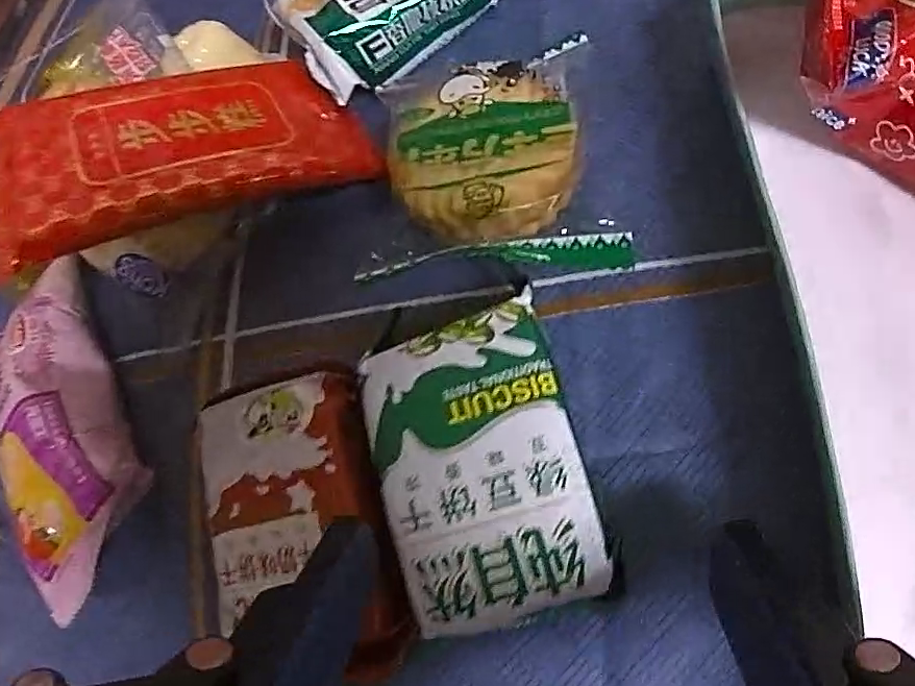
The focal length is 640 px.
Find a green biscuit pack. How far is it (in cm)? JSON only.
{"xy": [489, 469], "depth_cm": 12.2}
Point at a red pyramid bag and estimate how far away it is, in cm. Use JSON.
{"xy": [913, 73], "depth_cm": 10.7}
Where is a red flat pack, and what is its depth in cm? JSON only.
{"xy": [173, 164], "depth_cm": 13.4}
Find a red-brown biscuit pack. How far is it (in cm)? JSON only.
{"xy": [288, 489], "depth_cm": 12.8}
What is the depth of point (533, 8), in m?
0.192
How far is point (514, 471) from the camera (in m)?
0.121
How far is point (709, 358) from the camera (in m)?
0.146
